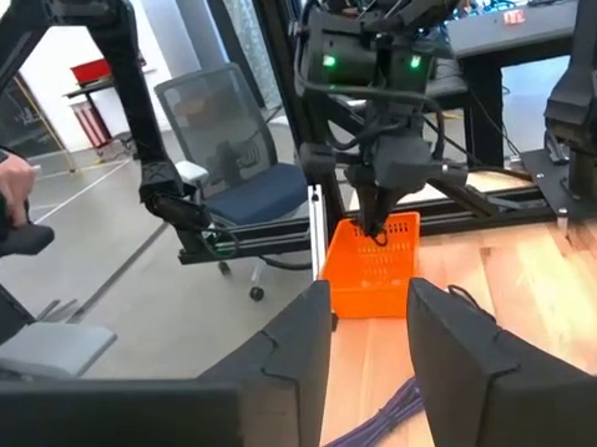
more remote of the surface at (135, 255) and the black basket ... black basket not found
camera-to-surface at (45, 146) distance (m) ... 6.06
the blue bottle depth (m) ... no blue bottle visible
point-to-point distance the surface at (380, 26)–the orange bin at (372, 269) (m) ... 0.30
